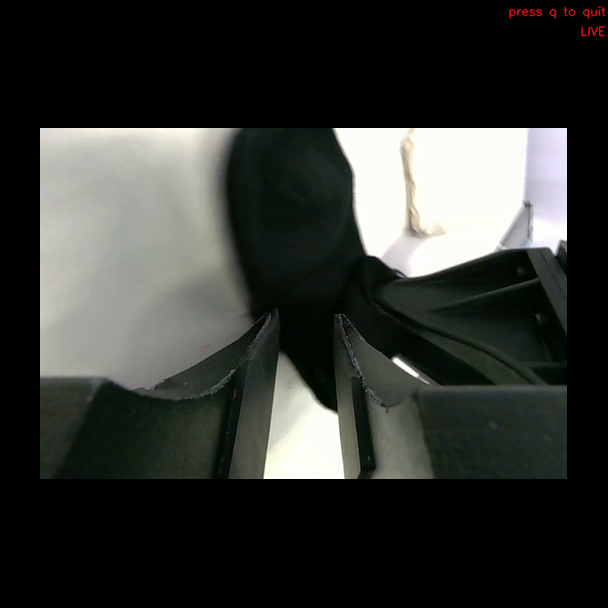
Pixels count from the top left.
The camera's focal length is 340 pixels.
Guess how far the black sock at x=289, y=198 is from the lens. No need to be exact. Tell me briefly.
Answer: I'd say 135 mm.
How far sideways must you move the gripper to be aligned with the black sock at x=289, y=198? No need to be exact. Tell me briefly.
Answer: For the black sock at x=289, y=198: 6 mm left.
